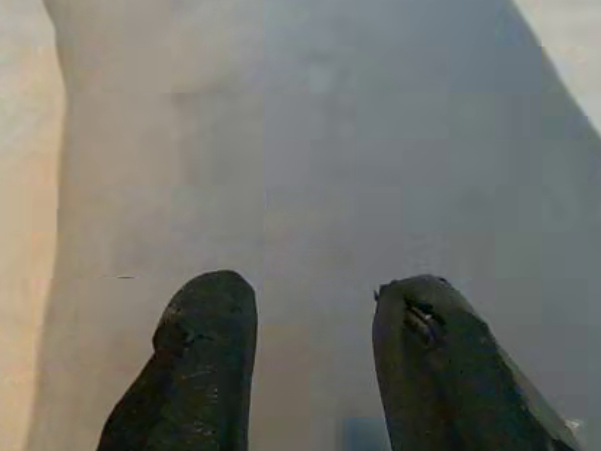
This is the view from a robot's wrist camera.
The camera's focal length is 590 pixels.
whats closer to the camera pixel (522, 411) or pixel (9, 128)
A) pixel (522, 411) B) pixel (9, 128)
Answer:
A
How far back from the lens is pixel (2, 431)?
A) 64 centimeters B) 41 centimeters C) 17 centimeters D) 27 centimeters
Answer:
D
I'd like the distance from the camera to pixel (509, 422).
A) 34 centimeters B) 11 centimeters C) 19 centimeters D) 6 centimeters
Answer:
D
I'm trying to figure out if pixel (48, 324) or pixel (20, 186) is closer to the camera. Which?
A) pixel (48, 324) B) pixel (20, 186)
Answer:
A
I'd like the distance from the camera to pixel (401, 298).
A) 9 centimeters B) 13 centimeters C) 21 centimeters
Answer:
A
